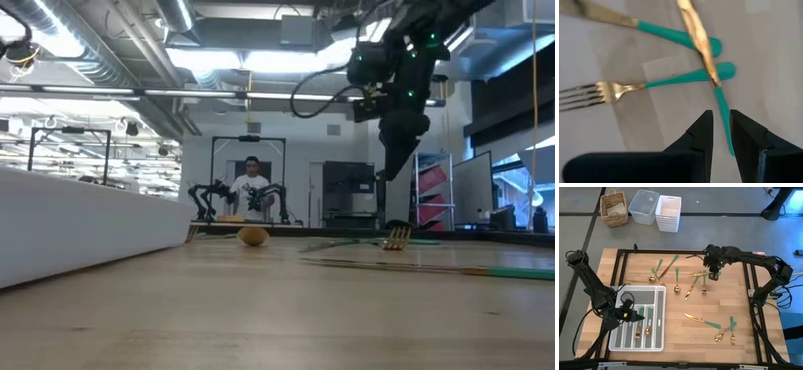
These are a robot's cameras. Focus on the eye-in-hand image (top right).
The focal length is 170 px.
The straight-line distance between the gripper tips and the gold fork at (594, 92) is 6.4 inches.
